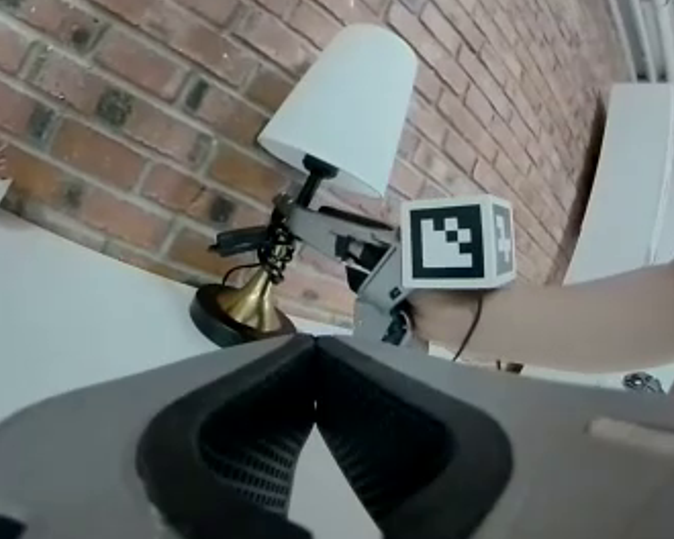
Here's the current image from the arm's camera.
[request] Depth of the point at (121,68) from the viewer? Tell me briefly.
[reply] The point at (121,68) is at a depth of 249 mm.
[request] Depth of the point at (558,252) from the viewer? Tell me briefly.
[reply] The point at (558,252) is at a depth of 1092 mm.
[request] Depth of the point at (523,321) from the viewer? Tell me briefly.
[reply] The point at (523,321) is at a depth of 211 mm.
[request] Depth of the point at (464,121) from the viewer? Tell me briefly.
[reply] The point at (464,121) is at a depth of 562 mm.
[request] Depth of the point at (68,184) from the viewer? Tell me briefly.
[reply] The point at (68,184) is at a depth of 271 mm.
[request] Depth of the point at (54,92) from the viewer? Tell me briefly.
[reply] The point at (54,92) is at a depth of 221 mm.
